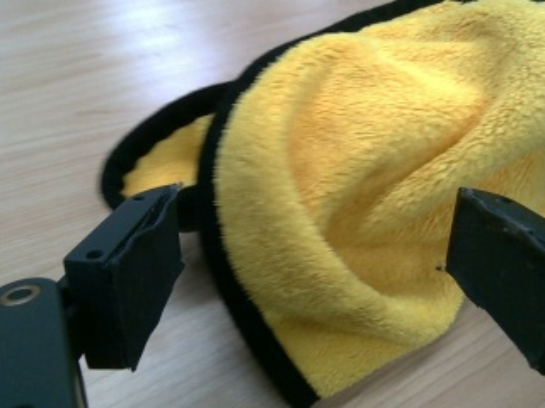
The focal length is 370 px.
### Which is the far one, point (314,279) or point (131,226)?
point (314,279)

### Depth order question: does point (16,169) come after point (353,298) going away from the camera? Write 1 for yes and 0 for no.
1

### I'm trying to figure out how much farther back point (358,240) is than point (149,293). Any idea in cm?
4.5

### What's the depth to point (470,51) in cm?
12.2

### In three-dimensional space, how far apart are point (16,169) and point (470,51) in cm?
21.6

